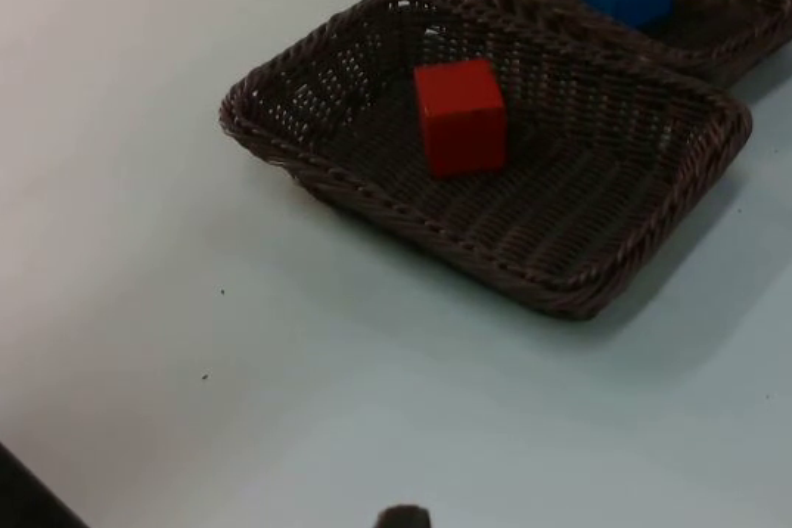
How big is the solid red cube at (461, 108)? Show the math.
Actual size ≈ 6.8 cm
Endpoints: (455, 64), (471, 172)
Size in the image = √((471 - 455)² + (172 - 64)²) = 109 px
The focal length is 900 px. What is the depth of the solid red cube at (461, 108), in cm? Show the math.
Depth = focal length · actual size / size in the image = 900 · 6.8 / 109 = 56.1 cm
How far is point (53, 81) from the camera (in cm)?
70.6
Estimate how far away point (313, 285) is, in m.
0.542
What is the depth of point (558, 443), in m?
0.454
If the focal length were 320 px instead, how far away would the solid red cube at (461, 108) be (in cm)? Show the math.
Depth = focal length · actual size / size in the image = 320 · 6.8 / 109 = 20.0 cm
